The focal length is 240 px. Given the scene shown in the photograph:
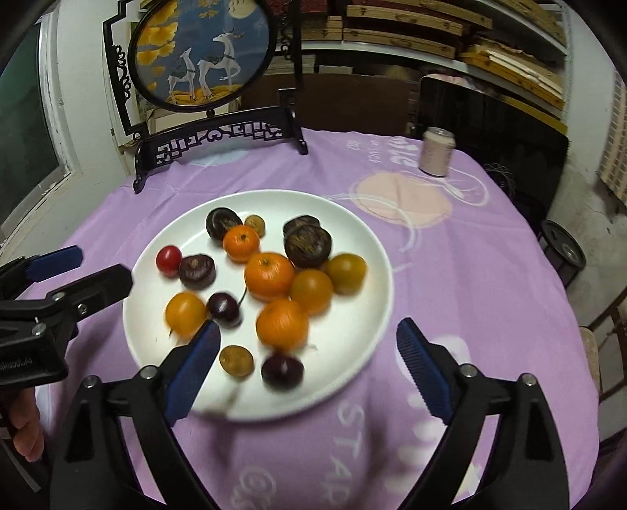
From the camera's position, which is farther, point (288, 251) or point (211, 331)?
point (288, 251)

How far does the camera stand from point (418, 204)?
1.088 feet

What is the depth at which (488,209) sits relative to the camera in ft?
1.062

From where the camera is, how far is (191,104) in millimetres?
384

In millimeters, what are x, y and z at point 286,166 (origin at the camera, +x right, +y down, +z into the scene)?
(-45, -169, 431)

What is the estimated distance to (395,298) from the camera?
22.2 cm

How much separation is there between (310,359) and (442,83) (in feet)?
3.743

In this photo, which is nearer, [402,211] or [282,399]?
[282,399]

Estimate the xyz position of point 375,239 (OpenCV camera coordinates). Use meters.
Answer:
(0.064, -0.016, 0.229)

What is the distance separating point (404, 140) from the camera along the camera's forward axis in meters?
0.539

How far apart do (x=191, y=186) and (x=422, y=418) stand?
18.71 inches

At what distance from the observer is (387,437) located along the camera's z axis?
134mm

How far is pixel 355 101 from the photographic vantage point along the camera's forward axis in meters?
0.932

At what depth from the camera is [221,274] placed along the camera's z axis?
9.37 inches

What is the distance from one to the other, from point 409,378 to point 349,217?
0.173 m

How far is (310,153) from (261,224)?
0.928 ft

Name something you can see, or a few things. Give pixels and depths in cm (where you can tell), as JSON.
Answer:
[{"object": "red tomato", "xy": [169, 259], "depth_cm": 21.7}, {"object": "white plate", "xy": [372, 251], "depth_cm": 22.6}, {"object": "pale can", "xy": [437, 156], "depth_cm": 38.2}, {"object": "yellow-orange fruit", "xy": [185, 313], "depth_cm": 17.1}, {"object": "round deer painting", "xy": [202, 51]}, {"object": "small brown fruit", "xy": [236, 360], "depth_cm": 15.3}]

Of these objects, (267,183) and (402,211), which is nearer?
(402,211)
